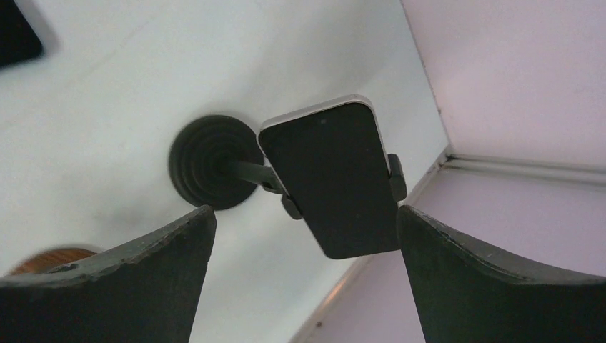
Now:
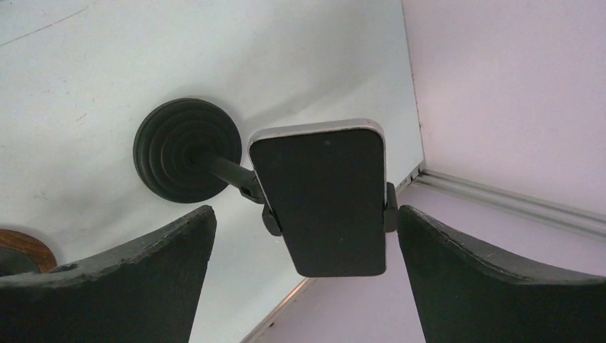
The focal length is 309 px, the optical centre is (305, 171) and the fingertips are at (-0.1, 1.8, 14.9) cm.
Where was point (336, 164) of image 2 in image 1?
[336, 140]
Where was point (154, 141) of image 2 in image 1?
[184, 157]
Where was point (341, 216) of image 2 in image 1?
[352, 191]
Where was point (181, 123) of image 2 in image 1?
[206, 137]
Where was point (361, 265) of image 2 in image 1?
[383, 240]
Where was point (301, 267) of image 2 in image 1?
[328, 250]
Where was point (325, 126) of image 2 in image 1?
[319, 107]
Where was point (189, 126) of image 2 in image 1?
[214, 139]
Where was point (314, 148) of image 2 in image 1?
[313, 129]
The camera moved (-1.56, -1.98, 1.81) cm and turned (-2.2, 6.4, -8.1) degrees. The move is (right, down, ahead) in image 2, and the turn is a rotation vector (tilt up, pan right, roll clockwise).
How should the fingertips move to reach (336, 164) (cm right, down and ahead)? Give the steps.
Same point in image 1: (336, 140)
Lens distortion: small
Without the rotation = (336, 140) rotated by (2.2, -6.4, 8.1) degrees = (306, 130)
Shift in y = 130 − 164 = -34 px
Pixels from centre = 130 − 171 = -41 px
Depth = (focal length × move down − pixels from centre × move ahead) / shift = (309 × (-1.98) − (-41) × 1.81) / (-34) = (-611.82 − (-74.21)) / (-34) = -537.61 / (-34) = 15.8 cm
Right of the camera = (x − centre x) × depth / focal length = (336 − 305) × 15.8 / 309 = 1.6 cm
Down from the camera = (y − centre y) × depth / focal length = (164 − 171) × 15.8 / 309 = -0.4 cm
From the fingertips = (right, down, depth) − fingertips = (1.6, -0.4, 15.8) − (-0.1, 1.8, 14.9) = (1.7, -2.2, 0.9) cm
Between the fingers? no
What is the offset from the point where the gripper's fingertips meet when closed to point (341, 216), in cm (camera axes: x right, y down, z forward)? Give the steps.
Same point in image 1: (352, 191)
Lens distortion: small
Without the rotation = (352, 191) rotated by (2.2, -6.4, 8.1) degrees = (315, 183)
Shift in y = 183 − 216 = -33 px
Pixels from centre = 183 − 171 = 12 px
Depth = (focal length × move down − pixels from centre × move ahead) / shift = (309 × (-1.98) − 12 × 1.81) / (-33) = (-611.82 − 21.72) / (-33) = -633.54 / (-33) = 19.2 cm
Right of the camera = (x − centre x) × depth / focal length = (341 − 305) × 19.2 / 309 = 2.2 cm
Down from the camera = (y − centre y) × depth / focal length = (216 − 171) × 19.2 / 309 = 2.8 cm
From the fingertips = (right, down, depth) − fingertips = (2.2, 2.8, 19.2) − (-0.1, 1.8, 14.9) = (2.3, 1.0, 4.3) cm
Between the fingers? no
